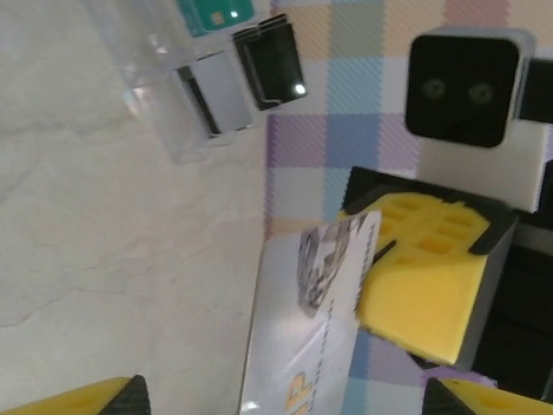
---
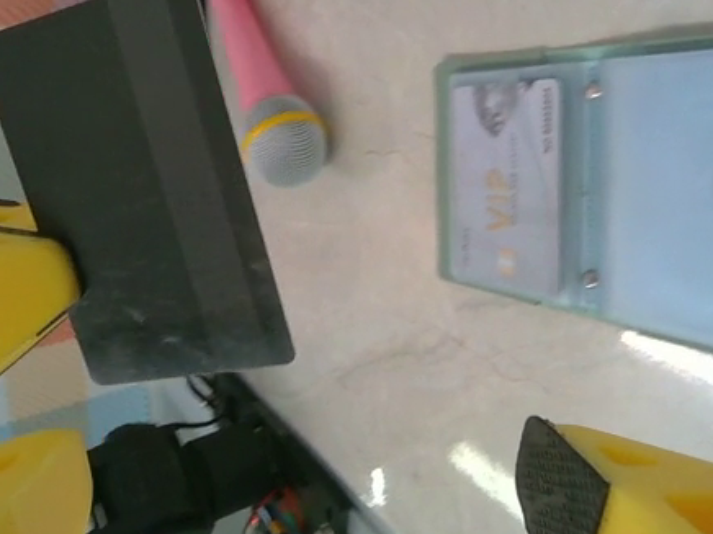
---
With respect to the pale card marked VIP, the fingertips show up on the left side of the frame.
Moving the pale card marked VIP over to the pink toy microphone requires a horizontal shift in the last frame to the left.
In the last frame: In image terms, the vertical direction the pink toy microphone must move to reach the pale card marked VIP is down.
